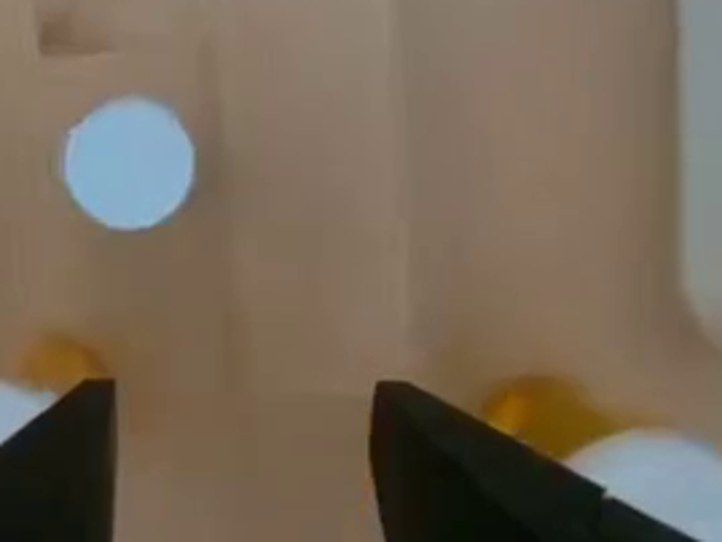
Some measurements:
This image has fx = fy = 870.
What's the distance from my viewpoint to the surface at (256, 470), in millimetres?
approximately 240 mm
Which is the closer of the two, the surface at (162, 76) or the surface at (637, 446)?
the surface at (637, 446)
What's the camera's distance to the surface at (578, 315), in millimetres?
approximately 249 mm
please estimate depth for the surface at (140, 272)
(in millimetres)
approximately 229 mm
